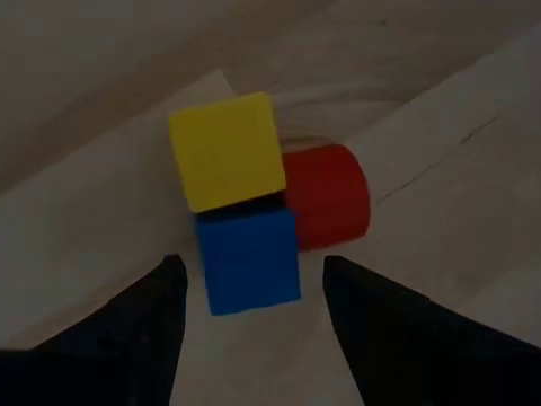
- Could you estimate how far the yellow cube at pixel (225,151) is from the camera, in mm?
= 104
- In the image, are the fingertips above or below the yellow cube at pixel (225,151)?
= below
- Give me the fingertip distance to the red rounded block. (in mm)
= 36
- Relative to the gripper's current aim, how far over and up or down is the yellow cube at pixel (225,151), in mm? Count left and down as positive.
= 10, -35
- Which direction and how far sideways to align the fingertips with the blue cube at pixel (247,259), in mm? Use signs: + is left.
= 4
